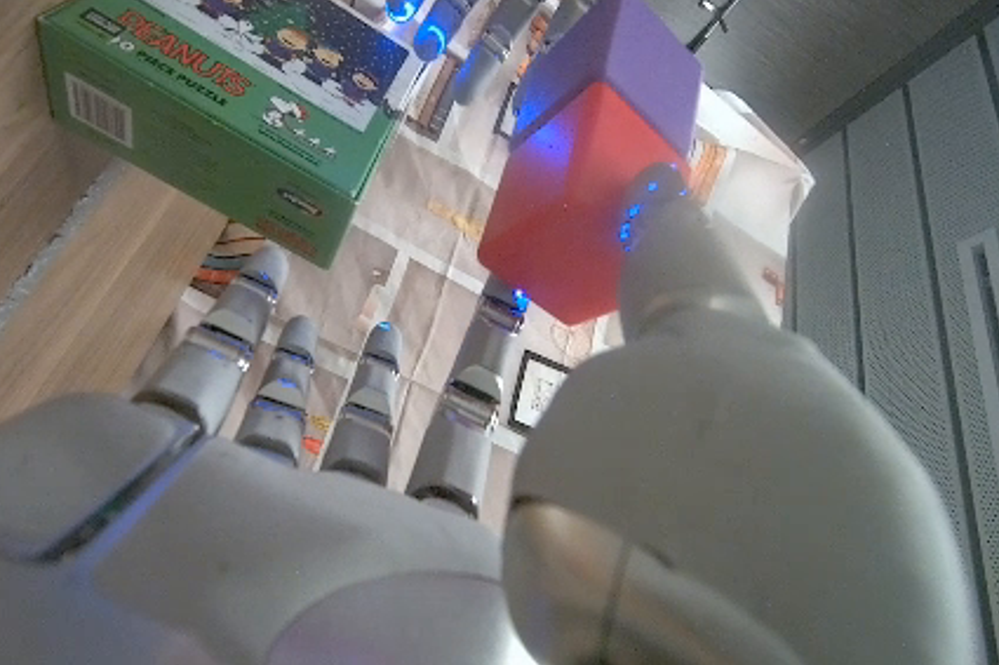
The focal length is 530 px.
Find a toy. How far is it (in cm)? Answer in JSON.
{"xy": [593, 121], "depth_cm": 13.2}
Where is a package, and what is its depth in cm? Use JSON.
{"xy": [226, 78], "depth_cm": 25.5}
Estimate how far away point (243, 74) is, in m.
0.262
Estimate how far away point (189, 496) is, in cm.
6.3
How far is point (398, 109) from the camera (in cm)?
30.1
